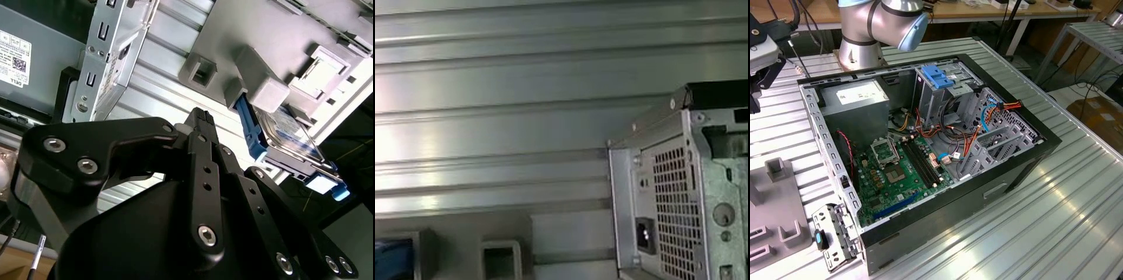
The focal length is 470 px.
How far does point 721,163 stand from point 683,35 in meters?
0.21

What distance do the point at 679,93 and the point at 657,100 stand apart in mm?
171

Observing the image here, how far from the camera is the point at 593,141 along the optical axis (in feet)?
1.23

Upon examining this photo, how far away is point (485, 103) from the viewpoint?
1.208 ft

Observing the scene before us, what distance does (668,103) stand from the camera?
0.23 metres

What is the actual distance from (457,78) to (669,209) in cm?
19.2

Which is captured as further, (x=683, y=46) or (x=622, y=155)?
(x=683, y=46)

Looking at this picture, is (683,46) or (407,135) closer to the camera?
(407,135)

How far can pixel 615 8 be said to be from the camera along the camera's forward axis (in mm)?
390

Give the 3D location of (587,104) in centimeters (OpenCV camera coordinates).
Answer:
(2.0, -2.7, 37.7)

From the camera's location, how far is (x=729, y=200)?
0.20m

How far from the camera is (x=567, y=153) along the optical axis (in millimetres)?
370

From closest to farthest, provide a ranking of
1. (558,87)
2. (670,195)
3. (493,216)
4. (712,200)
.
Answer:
(712,200)
(670,195)
(493,216)
(558,87)

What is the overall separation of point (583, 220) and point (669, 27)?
169 mm

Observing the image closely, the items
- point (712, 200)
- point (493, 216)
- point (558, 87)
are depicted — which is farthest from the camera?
point (558, 87)

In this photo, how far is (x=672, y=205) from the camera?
10.80 inches

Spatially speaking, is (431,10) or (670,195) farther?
(431,10)

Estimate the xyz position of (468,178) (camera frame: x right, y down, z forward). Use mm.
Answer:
(-72, 30, 359)

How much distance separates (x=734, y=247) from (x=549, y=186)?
186mm

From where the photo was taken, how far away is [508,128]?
0.37m

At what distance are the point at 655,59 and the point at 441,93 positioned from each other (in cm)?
17.2

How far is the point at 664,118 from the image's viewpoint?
236 mm

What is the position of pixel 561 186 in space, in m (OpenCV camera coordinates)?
(-0.001, 0.036, 0.366)
